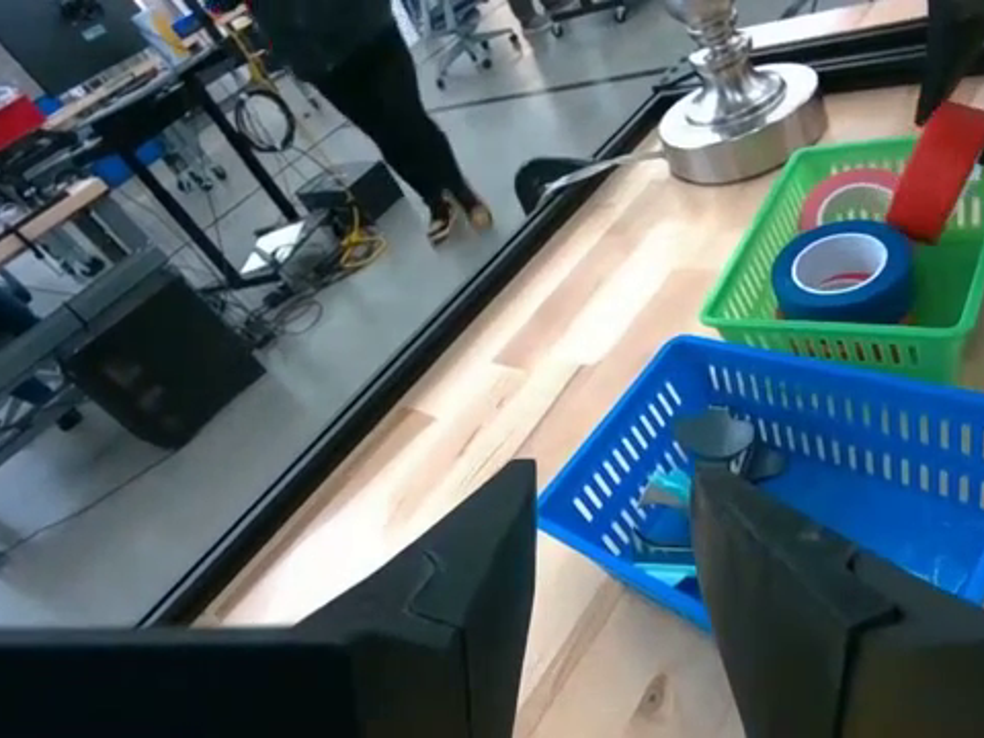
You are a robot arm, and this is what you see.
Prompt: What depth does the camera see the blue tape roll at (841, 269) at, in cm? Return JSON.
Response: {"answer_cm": 33.0}

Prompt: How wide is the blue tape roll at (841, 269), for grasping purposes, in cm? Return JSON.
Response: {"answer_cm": 6.3}

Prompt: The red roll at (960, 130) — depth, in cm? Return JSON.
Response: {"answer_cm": 29.0}

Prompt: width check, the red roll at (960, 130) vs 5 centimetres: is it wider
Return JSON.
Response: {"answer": false}

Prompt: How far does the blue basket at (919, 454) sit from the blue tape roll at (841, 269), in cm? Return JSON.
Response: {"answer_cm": 11.0}

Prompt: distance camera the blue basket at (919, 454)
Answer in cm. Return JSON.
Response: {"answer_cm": 25.9}

